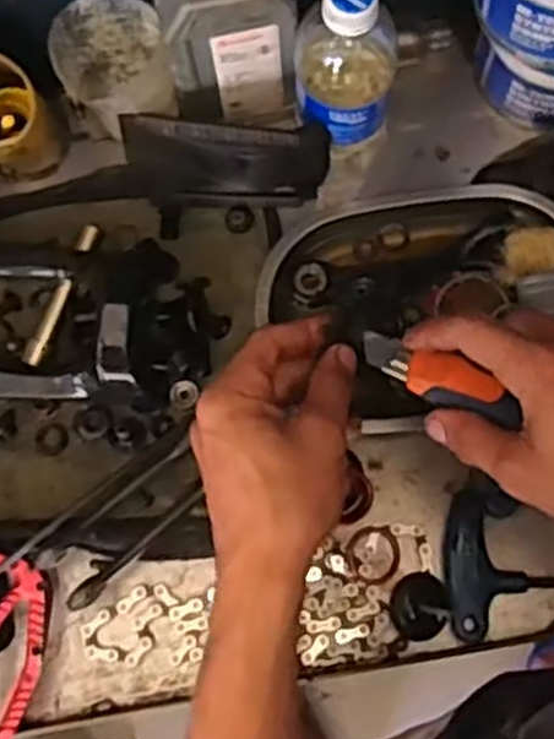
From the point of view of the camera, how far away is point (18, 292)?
62.5 cm

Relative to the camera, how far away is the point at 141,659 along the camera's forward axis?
572 mm

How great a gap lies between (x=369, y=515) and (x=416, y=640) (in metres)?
0.078

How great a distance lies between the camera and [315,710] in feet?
4.511

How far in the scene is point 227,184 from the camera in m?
0.609

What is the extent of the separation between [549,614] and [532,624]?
0.48 inches

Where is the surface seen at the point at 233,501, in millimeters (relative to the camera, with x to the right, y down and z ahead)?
(-20, 60, 430)

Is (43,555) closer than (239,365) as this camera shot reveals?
No

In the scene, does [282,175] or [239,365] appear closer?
[239,365]

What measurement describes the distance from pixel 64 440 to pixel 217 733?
0.255m

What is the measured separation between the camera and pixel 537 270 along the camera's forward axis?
0.584 metres

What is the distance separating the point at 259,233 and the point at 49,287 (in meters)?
0.146

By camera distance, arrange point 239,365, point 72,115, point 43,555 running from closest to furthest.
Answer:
point 239,365, point 43,555, point 72,115

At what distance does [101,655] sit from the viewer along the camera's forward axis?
57.7 centimetres

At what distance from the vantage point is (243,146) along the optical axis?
58.0 centimetres

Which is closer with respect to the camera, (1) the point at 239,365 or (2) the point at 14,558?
(1) the point at 239,365

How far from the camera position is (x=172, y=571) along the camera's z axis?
0.585m

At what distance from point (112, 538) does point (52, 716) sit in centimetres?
10.8

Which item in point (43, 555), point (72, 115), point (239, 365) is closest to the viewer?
point (239, 365)

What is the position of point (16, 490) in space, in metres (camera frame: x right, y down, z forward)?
(-0.166, 0.076, 0.603)

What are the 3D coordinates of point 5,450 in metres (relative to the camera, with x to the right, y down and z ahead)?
(-0.174, 0.051, 0.604)

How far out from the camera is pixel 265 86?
60.0 centimetres

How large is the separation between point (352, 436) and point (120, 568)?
16.5 centimetres
